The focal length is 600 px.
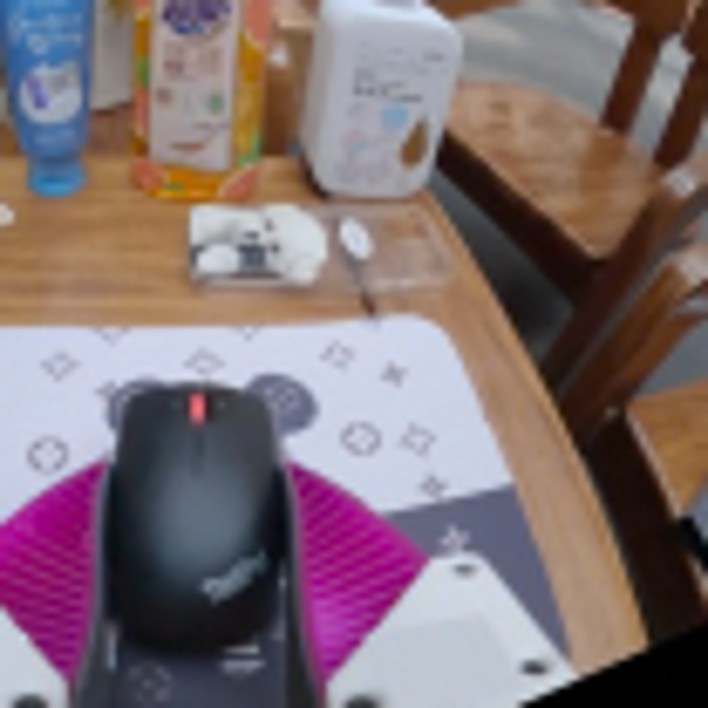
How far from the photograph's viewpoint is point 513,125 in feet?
3.24

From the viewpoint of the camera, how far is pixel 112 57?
67.2 centimetres

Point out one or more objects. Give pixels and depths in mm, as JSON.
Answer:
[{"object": "yellow bottle", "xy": [207, 37], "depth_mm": 274}, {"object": "white patterned mouse mat", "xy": [418, 391], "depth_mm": 285}, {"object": "black mouse", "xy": [200, 513], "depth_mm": 134}, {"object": "white bottle", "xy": [384, 85], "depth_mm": 327}, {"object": "blue tube", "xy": [51, 51], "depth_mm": 264}]

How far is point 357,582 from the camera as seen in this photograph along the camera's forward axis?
112 mm

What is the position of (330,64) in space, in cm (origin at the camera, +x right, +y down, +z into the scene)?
(-0.8, -16.6, 31.9)

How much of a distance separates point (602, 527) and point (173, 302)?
9.52 inches

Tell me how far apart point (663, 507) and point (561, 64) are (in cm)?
290.6

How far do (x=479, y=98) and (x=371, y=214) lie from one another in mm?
812

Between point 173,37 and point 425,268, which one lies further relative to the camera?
point 425,268

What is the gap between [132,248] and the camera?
31.2cm

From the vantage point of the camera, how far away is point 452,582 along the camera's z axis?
0.354 ft

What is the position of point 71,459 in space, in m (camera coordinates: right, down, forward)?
(-0.109, 0.046, 0.218)

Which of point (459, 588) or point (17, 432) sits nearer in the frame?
point (459, 588)

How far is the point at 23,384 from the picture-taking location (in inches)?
9.19

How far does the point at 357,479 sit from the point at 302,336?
0.08 metres

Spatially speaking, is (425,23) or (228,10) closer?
(228,10)

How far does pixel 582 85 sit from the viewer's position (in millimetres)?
2561

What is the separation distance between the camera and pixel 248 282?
0.31m
